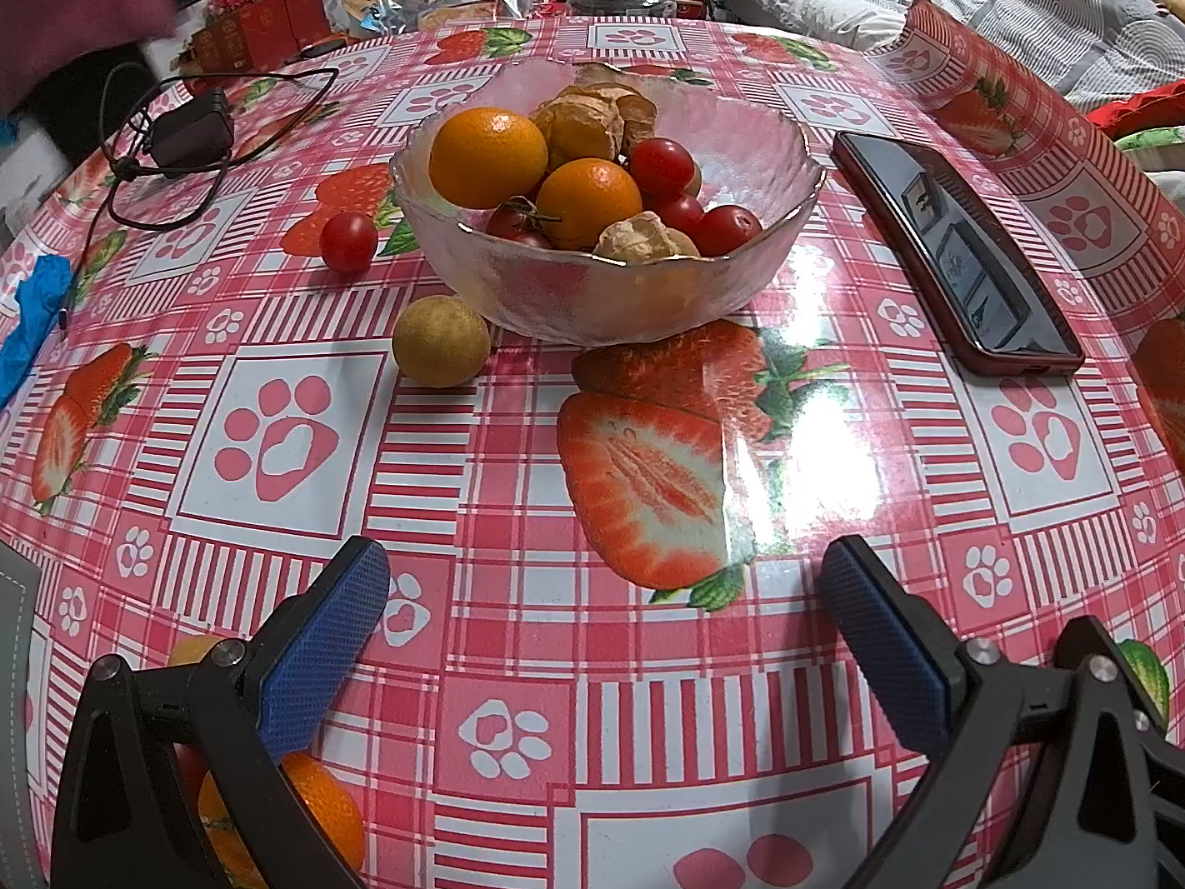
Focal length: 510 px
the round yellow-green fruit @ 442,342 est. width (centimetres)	2.5
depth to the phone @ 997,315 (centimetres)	14.6
